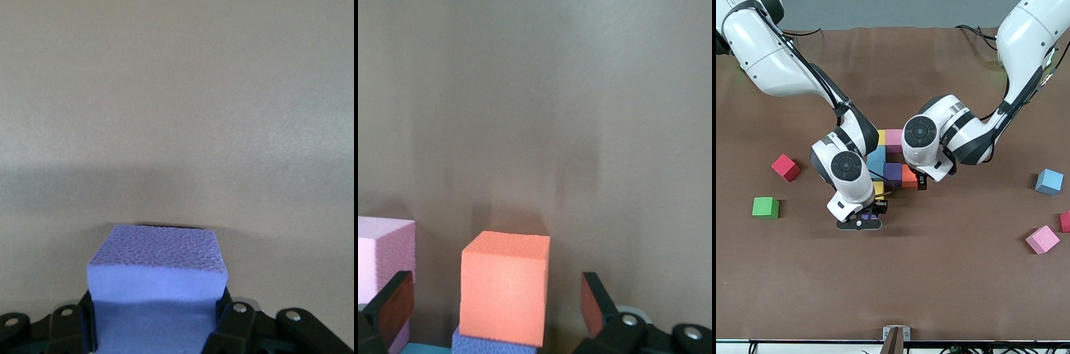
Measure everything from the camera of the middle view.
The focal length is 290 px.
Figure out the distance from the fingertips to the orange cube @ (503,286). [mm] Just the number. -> 26
